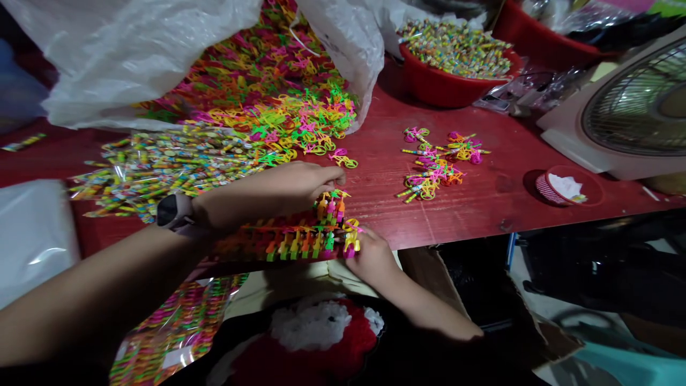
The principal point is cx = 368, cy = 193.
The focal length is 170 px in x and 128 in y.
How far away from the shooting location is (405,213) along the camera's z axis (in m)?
0.367

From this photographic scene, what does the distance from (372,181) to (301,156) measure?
0.192 metres

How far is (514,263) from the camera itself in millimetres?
1016

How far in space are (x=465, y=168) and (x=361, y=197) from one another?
0.299 metres

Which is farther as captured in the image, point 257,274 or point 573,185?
point 573,185

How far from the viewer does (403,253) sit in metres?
0.851

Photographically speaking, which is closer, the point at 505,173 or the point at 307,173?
the point at 307,173

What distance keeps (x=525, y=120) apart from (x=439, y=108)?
294 millimetres

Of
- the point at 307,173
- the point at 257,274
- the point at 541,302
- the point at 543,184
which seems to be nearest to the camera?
the point at 307,173

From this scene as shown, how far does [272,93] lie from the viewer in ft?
1.543

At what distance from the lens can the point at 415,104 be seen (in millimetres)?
555

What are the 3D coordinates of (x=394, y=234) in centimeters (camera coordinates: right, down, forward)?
(5.4, 11.2, 34.3)

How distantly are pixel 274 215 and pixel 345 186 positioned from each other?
21.0 centimetres

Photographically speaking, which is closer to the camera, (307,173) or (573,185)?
(307,173)

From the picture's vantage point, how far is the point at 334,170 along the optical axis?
0.212 meters

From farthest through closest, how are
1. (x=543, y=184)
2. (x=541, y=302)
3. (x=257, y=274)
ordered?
(x=541, y=302) → (x=543, y=184) → (x=257, y=274)

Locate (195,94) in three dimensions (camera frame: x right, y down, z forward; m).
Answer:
(-0.401, -0.301, 0.389)

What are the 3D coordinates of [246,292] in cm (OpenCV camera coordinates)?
(-26.0, 28.1, 36.0)

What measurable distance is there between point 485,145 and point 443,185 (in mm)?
236

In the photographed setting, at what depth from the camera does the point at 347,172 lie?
395 mm

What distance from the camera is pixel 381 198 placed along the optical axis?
1.230ft

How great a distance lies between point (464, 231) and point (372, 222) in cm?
20.2

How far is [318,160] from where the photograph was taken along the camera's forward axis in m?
0.402
